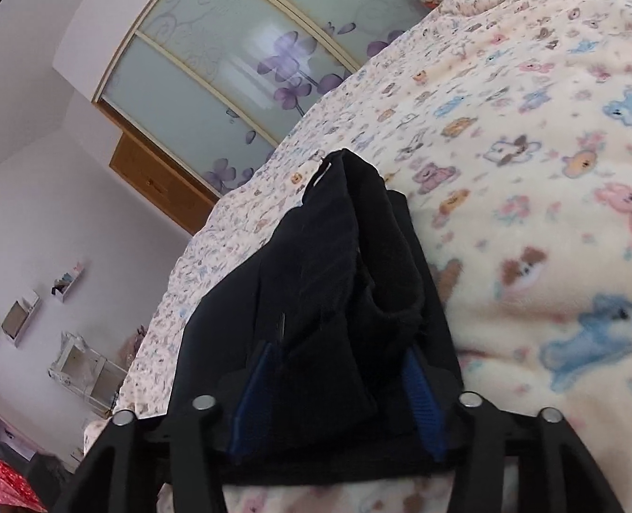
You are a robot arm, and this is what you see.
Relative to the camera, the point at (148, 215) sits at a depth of 306.9 cm.
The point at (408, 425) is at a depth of 9.2 cm.
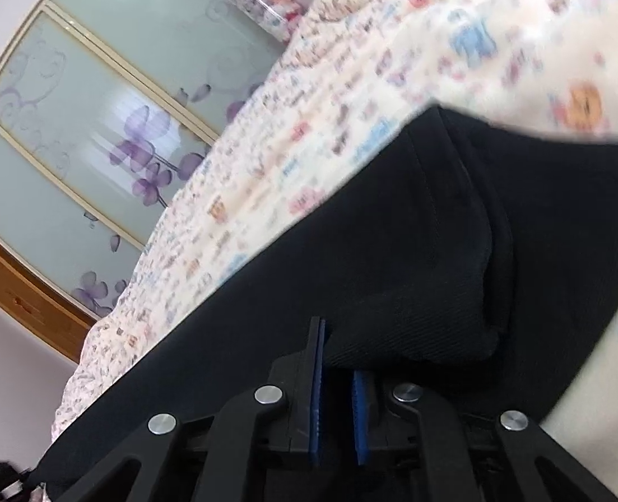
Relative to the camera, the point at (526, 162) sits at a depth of 10.2 cm.
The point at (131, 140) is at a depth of 185.8 cm.
